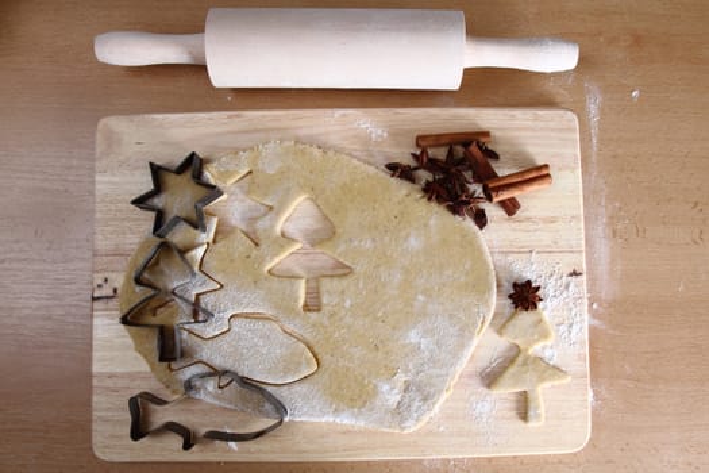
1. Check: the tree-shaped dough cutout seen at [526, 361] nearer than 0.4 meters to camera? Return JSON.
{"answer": false}
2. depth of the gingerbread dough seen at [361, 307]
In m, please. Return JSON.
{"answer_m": 0.737}
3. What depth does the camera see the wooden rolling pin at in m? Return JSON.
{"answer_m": 0.714}
